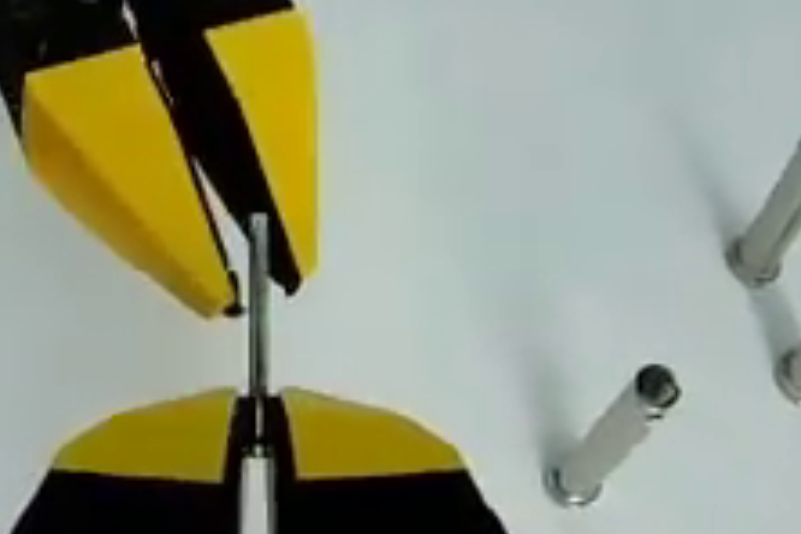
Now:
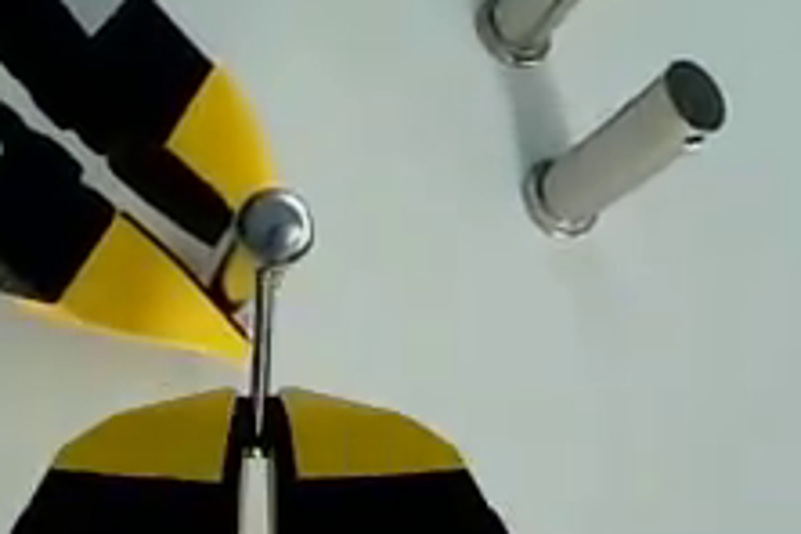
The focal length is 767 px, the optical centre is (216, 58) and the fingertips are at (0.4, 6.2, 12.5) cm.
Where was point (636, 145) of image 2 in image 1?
out of view
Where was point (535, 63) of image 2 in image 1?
[772, 282]
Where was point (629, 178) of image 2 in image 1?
out of view
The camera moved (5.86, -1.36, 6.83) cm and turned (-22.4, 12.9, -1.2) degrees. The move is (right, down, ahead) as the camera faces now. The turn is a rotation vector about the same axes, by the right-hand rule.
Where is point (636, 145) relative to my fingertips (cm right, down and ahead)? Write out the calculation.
Match in image 1: out of view, so can't triangulate
Estimated depth ≈ 16.5 cm
Right of the camera ≈ 10.2 cm
Down from the camera ≈ 2.1 cm
Offset = (right, down, depth) - fingertips = (10.2, 2.1, 16.5) - (0.4, 6.2, 12.5) = (9.8, -4.1, 4.0) cm
Is that point where the fingertips would close? no
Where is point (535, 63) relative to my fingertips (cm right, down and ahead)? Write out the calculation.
Match in image 1: (772, 282)
Lens distortion: too large to triangulate
Estimated depth ≈ 23.0 cm
Right of the camera ≈ 10.2 cm
Down from the camera ≈ 0.2 cm
Offset = (right, down, depth) - fingertips = (10.2, 0.2, 23.0) - (0.4, 6.2, 12.5) = (9.8, -6.0, 10.5) cm
Is that point where the fingertips would close? no
